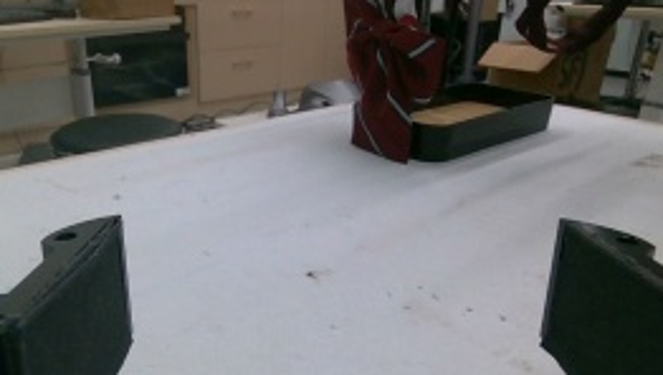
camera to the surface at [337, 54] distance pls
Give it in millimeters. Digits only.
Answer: 3560
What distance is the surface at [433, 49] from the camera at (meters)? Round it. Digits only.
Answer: 0.40
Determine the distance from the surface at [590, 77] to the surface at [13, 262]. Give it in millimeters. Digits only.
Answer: 2604
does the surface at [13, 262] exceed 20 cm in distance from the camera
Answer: Yep
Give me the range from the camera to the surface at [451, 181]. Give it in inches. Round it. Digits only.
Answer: 16
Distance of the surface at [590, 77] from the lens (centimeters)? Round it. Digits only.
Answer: 248
